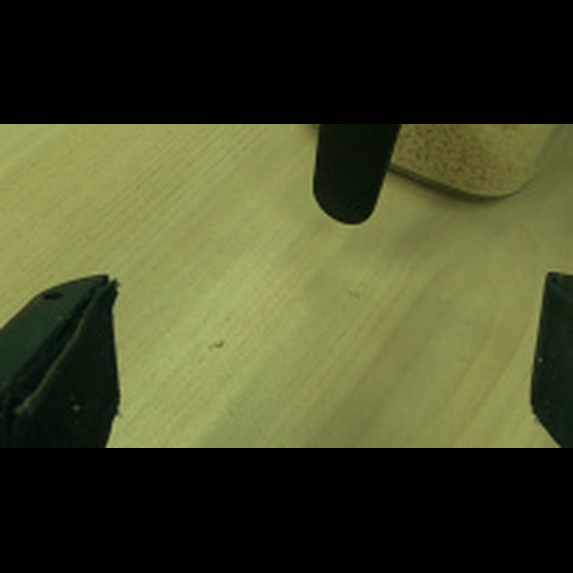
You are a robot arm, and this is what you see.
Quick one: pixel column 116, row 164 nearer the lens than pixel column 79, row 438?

No.

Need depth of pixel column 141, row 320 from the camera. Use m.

0.149

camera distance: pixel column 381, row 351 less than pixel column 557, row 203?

Yes.

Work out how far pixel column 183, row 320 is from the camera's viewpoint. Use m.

0.150

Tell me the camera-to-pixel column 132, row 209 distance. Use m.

0.167

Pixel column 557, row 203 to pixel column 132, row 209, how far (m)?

0.119

